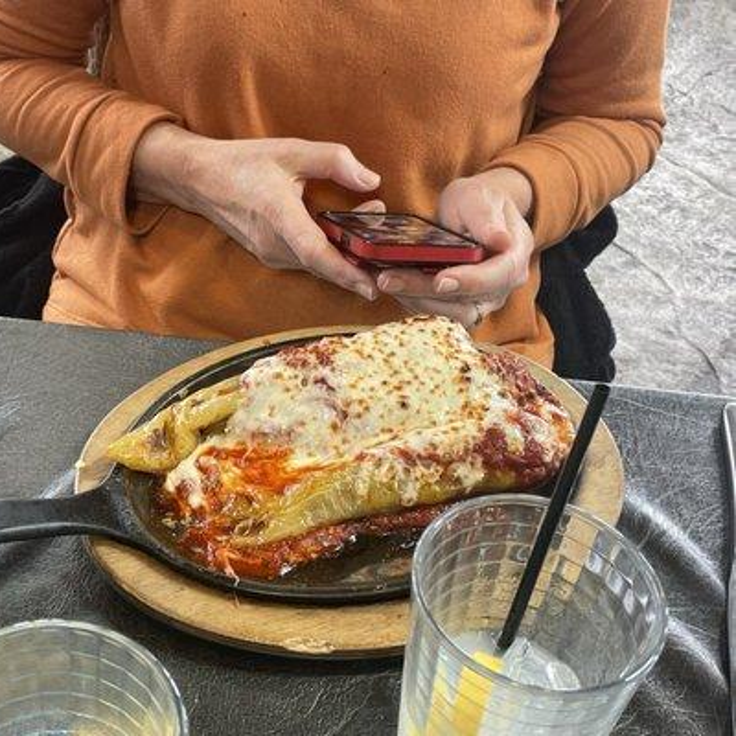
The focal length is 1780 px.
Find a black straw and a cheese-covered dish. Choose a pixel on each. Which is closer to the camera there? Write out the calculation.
Black straw: pixel (552, 516), depth ≈ 84.1 cm
Cheese-covered dish: pixel (345, 446), depth ≈ 103.6 cm
Comparison: 84.1 < 103.6
Answer: black straw
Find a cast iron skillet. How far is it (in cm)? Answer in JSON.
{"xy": [122, 527], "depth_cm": 99.7}
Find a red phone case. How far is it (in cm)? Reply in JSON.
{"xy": [398, 249], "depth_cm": 108.7}
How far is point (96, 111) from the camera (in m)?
1.201
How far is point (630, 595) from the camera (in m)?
0.860
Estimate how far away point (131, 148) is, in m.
1.177
